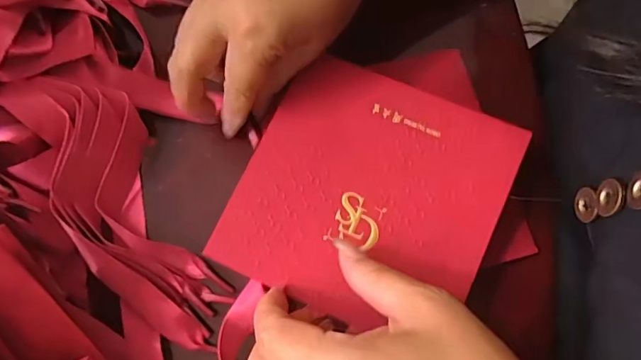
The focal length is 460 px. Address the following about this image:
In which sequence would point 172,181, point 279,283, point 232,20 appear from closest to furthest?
point 232,20
point 279,283
point 172,181

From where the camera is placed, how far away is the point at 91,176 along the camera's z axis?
0.885ft

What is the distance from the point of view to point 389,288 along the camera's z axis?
0.685 ft

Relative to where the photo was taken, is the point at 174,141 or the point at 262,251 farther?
the point at 174,141

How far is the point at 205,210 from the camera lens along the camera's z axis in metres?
0.28

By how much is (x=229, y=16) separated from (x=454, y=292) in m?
0.18

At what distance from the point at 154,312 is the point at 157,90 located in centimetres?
13.5

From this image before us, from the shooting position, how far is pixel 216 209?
0.931 feet

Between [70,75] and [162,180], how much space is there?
3.13 inches

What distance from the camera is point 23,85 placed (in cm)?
25.8

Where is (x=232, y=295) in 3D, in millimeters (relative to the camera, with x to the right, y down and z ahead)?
(-51, 68, 270)

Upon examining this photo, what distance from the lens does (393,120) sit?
271 millimetres

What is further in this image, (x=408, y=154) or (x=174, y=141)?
(x=174, y=141)

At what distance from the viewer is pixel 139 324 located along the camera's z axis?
0.27 metres

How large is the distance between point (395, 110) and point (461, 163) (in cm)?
4.8

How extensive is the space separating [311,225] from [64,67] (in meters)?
0.17

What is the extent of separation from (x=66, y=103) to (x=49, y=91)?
0.01m

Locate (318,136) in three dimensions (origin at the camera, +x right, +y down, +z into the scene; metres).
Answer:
(-0.001, -0.026, 0.272)

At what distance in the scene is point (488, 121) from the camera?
265 millimetres

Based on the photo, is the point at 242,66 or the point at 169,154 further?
the point at 169,154

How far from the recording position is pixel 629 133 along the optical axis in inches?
6.98

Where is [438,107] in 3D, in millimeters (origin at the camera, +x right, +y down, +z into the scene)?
(69, -42, 270)

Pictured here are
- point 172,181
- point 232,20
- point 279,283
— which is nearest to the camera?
point 232,20
